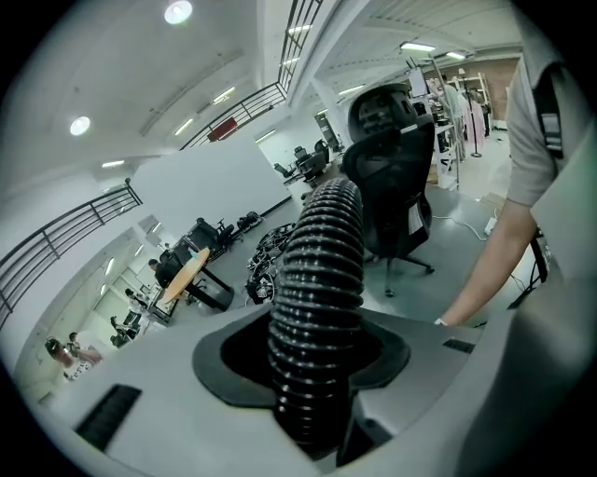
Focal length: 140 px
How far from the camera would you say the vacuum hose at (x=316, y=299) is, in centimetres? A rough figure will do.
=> 9 centimetres
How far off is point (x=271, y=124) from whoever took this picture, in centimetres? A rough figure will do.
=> 435 centimetres
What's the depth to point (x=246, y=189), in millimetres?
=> 3779 millimetres
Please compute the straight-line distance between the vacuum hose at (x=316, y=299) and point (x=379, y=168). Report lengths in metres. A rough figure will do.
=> 0.57 metres
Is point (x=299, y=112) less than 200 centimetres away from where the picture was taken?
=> No
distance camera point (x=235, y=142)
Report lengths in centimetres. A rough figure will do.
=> 321 centimetres
